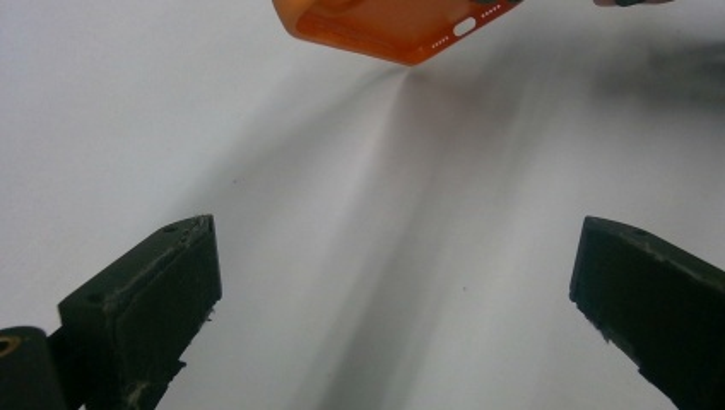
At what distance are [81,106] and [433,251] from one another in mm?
210

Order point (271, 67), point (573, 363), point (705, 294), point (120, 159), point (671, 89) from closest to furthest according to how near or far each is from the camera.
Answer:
point (705, 294) → point (573, 363) → point (120, 159) → point (271, 67) → point (671, 89)

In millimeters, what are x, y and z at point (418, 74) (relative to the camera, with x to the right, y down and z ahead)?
(36, -85, 241)

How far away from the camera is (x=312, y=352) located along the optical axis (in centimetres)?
15.9

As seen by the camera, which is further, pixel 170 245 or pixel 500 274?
pixel 500 274

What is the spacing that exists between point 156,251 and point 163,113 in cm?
16.9

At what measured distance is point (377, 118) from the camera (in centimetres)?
22.1

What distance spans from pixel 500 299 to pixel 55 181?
8.97 inches

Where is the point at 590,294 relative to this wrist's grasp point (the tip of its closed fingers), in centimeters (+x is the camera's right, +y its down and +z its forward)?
(4.2, 1.3, -3.0)

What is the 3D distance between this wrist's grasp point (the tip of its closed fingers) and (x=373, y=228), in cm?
7.5

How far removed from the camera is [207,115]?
0.212 meters

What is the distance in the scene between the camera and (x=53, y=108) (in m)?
0.205

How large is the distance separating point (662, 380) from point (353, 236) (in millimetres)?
133

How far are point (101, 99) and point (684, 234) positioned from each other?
33.6 centimetres

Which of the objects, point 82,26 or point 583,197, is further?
point 82,26

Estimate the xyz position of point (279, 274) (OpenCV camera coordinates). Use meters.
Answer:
(-0.039, 0.032, 0.173)

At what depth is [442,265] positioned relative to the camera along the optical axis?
183 millimetres

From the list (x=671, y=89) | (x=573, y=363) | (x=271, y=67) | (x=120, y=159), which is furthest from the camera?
(x=671, y=89)

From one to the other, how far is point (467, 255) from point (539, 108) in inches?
4.63

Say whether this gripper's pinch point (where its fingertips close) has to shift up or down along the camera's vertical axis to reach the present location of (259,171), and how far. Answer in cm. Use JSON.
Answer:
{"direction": "up", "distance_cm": 2.5}

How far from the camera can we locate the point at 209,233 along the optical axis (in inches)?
3.27

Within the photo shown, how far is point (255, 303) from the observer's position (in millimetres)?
167

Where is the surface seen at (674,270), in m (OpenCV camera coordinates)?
(0.055, 0.012, 0.065)

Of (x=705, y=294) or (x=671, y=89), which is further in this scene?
(x=671, y=89)

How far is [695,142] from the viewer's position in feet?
0.772

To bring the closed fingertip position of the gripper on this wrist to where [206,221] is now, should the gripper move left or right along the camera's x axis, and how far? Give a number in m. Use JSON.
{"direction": "left", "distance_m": 0.045}

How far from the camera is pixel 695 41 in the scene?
283 millimetres
